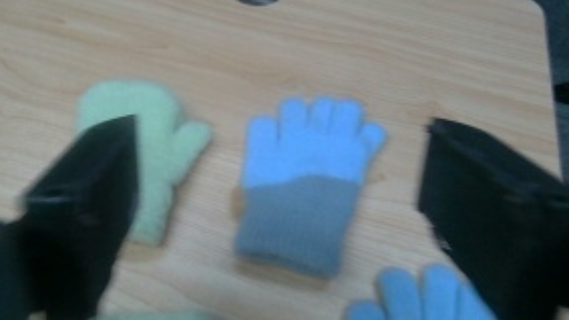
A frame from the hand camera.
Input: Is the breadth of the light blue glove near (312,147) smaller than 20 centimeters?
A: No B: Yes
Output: B
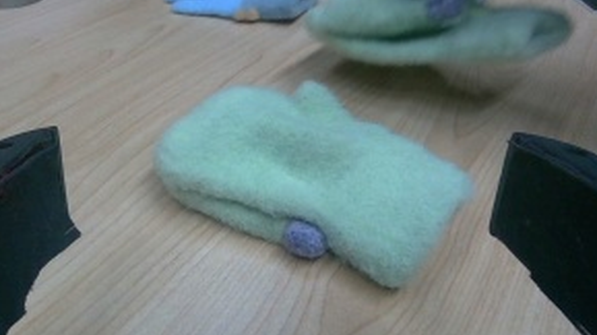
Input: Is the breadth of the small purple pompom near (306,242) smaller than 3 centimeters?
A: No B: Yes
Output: B
